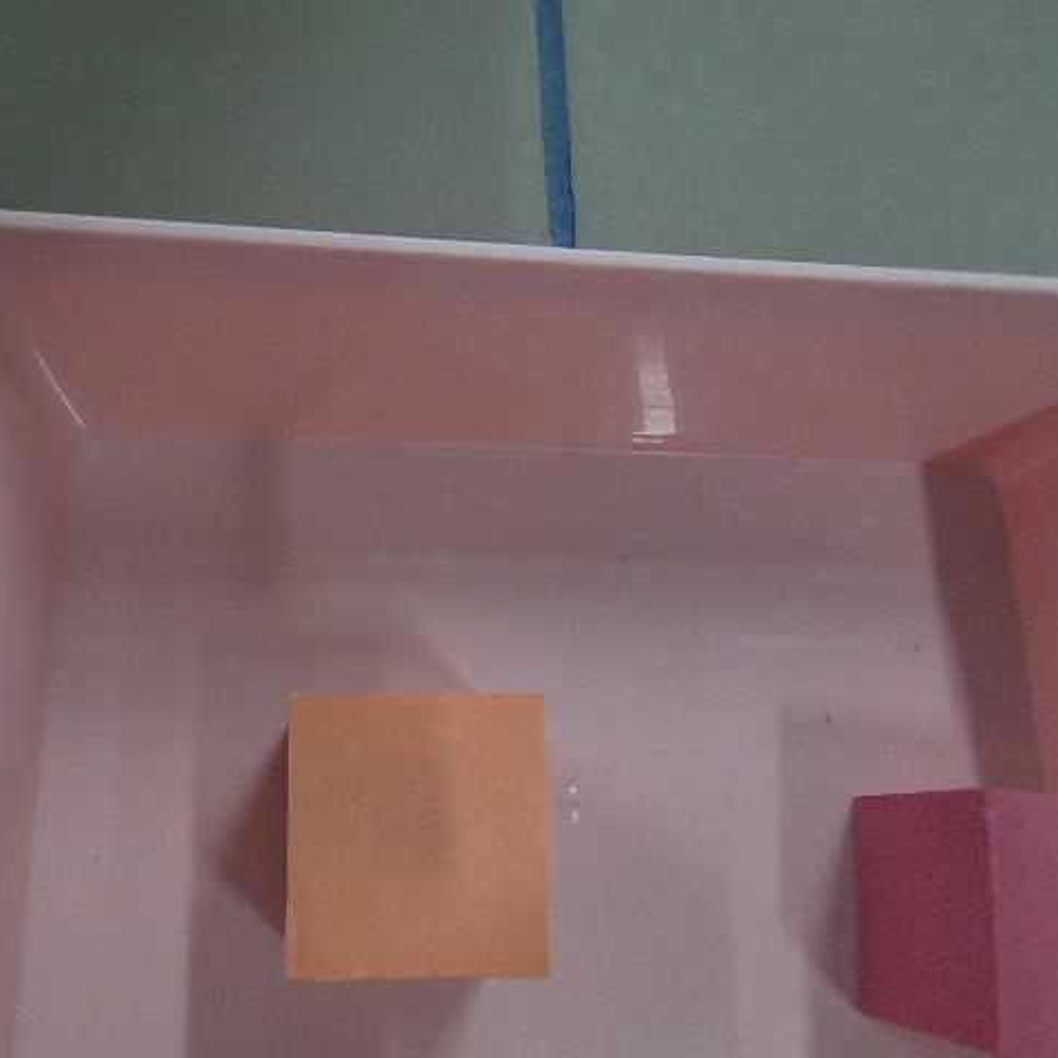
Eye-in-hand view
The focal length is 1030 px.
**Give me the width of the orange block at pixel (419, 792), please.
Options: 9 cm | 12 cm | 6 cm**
6 cm

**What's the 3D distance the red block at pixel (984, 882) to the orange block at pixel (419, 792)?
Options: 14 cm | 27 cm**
14 cm

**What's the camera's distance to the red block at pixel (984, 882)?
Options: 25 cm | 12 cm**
25 cm

